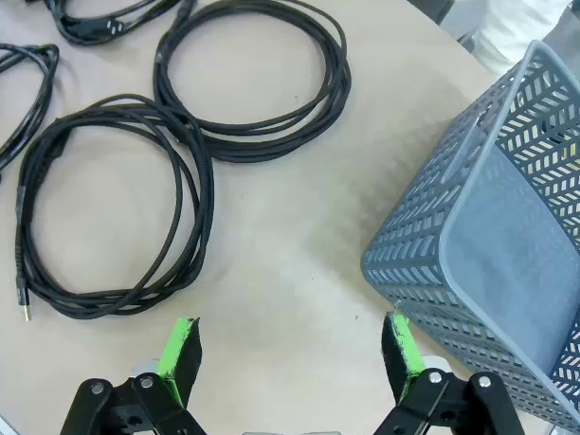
Which is closer to the camera if you compare pixel 280,39 and the coil located at 192,196? the coil located at 192,196
Of pixel 398,377 and pixel 335,115, which is a longer way from the camera? pixel 335,115
Find the distance between pixel 345,317 and the camera. In centimetres, please. 25.7 cm
Quick one: depth of pixel 469,79? In centimetres, please. 32.4 cm
Pixel 51,261 or pixel 459,87: which one is farther away from the camera? pixel 459,87
I'd like to know the distance between the coil located at 192,196 and pixel 469,79. In centimetres, please. 31.5 cm
